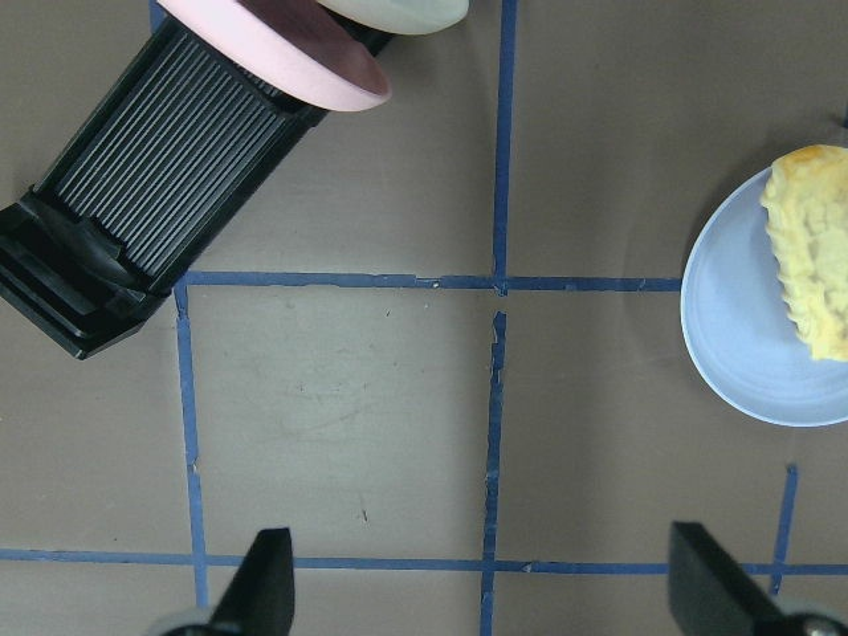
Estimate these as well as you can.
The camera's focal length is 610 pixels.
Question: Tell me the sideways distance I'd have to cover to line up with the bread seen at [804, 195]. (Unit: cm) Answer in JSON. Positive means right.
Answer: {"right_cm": 22.6}

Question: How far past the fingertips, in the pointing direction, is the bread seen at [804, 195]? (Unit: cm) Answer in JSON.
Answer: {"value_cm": 24.5}

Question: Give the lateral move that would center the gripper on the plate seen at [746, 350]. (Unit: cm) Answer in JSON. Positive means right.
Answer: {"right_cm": 22.5}

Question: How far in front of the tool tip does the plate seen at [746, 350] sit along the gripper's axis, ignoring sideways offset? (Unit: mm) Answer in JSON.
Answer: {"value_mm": 305}

